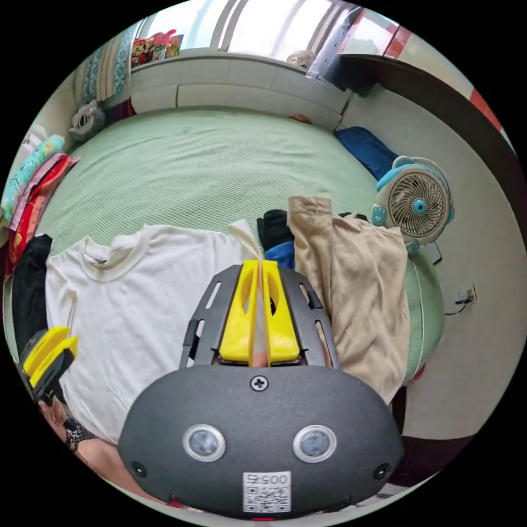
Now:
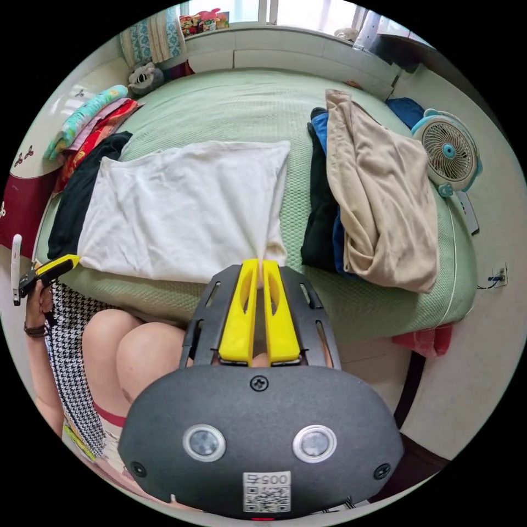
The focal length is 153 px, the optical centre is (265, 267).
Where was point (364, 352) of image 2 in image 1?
hidden
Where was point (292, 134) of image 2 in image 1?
[238, 246]
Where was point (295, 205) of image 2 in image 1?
hidden
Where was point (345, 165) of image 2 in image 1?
hidden
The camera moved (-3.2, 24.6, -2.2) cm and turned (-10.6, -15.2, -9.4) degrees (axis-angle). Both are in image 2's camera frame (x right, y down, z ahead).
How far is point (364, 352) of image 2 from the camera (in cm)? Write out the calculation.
In image 1: hidden, so can't triangulate
Estimated depth ≈ 69.0 cm
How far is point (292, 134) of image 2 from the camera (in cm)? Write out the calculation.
In image 1: (238, 246)
Lens distortion: too large to triangulate
Estimated depth ≈ 30.6 cm
